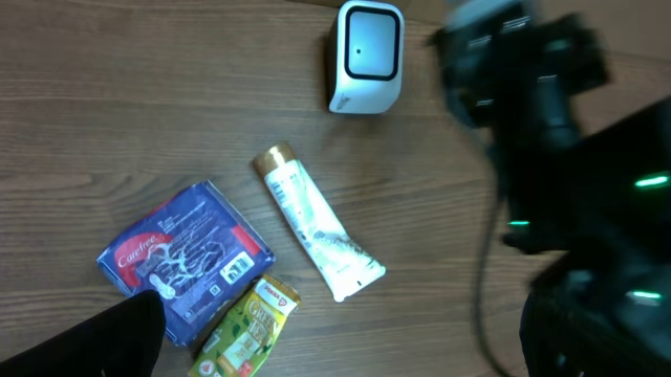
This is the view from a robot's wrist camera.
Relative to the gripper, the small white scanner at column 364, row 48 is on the right.
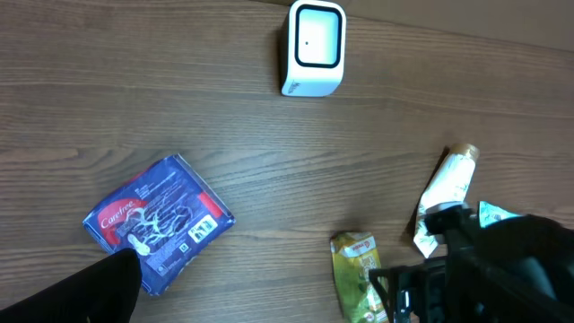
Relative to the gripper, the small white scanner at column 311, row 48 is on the right.
